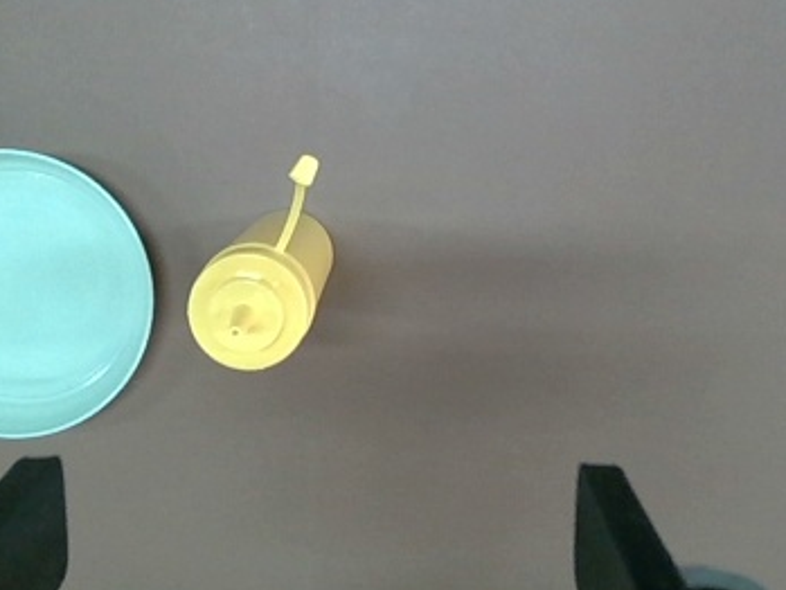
left or right the yellow squeeze bottle	Left
